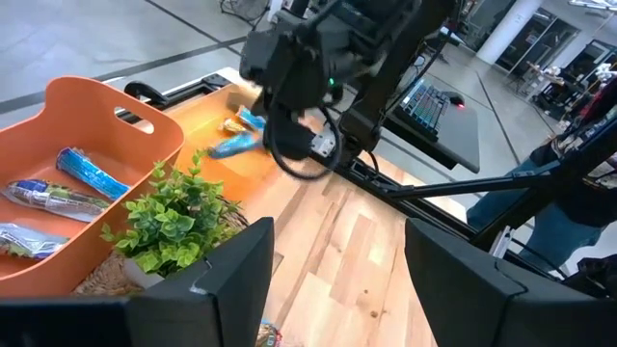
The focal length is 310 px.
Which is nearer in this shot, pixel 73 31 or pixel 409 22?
pixel 409 22

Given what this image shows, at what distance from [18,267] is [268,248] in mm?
379

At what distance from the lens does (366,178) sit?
706 mm

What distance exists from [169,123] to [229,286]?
409 mm

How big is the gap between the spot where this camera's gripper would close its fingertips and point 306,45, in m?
0.203

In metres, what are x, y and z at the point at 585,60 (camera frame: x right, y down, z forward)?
(4.136, -1.747, 4.657)

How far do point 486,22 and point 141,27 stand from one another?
16.676ft

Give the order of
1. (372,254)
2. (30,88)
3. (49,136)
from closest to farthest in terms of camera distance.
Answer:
(49,136) < (372,254) < (30,88)

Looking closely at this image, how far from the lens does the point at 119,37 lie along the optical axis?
7.639ft

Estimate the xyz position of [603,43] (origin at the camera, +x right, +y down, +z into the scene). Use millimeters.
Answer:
(4243, -1924, 4503)

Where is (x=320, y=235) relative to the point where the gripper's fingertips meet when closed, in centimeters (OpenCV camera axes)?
(0.6, 8.6, 44.3)

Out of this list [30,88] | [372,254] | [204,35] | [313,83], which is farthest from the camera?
[204,35]

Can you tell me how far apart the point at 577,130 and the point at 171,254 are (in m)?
1.439

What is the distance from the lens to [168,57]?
7.865 feet

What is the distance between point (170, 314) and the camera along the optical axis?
42 millimetres

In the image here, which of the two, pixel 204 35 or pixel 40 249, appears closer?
pixel 40 249

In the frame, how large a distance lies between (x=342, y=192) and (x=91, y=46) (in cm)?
231.4

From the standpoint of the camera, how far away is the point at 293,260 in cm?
49.2

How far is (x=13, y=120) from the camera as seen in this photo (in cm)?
144.7

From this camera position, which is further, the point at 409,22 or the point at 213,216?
the point at 409,22

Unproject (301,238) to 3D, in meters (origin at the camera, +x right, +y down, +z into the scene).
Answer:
(-0.017, 0.106, 0.531)

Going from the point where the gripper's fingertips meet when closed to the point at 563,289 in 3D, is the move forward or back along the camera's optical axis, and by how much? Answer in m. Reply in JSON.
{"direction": "back", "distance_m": 0.049}

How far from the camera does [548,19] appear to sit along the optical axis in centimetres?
467.9

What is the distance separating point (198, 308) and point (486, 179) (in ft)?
2.194

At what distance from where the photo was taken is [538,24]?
4752 mm

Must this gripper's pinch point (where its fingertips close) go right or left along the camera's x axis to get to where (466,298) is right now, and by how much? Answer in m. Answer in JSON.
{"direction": "right", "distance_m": 0.025}

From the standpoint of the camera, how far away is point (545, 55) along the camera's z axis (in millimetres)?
4876
